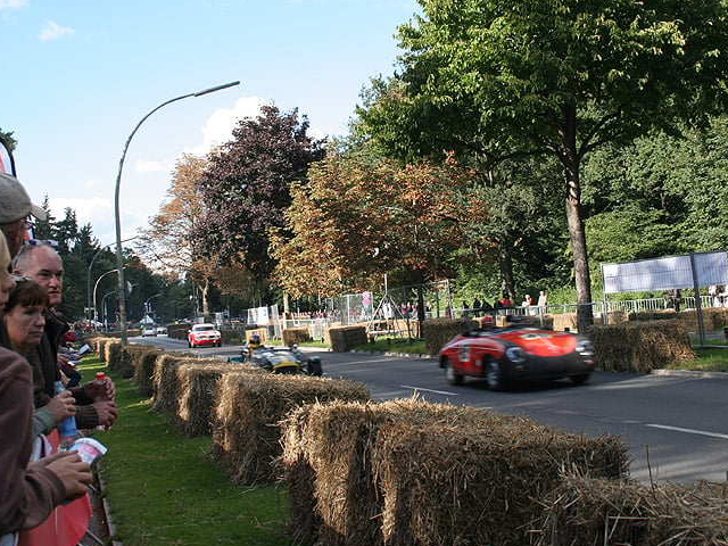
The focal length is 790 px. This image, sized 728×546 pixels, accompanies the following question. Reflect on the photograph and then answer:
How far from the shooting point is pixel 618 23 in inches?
785

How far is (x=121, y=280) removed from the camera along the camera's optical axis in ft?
81.9

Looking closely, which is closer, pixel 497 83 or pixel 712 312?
pixel 497 83

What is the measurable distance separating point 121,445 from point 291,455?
5.96 meters

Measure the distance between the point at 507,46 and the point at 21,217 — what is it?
1871 cm

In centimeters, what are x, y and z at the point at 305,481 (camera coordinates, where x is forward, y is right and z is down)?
(550, -40, 144)

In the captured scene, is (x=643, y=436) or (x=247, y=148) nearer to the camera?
(x=643, y=436)

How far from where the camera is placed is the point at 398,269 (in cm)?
3597

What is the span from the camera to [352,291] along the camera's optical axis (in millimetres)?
43889

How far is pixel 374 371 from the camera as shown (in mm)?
22656

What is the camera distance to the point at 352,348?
36754mm

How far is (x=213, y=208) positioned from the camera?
166 ft

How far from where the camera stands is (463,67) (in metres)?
21.4

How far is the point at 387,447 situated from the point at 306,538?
1618 millimetres

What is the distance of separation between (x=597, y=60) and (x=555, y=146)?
4904 millimetres

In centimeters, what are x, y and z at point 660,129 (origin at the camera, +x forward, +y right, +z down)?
(2334, 883, -429)

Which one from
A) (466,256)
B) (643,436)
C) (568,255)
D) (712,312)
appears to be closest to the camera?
(643,436)

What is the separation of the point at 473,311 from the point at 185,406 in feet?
76.9

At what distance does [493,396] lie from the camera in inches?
576

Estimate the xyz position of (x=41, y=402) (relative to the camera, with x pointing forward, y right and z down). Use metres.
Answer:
(3.79, -1.52, 0.61)

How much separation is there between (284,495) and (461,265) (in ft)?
126

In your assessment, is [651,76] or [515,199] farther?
[515,199]

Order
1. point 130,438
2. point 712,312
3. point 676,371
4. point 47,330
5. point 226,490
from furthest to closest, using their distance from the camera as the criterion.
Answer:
point 712,312 → point 676,371 → point 130,438 → point 226,490 → point 47,330
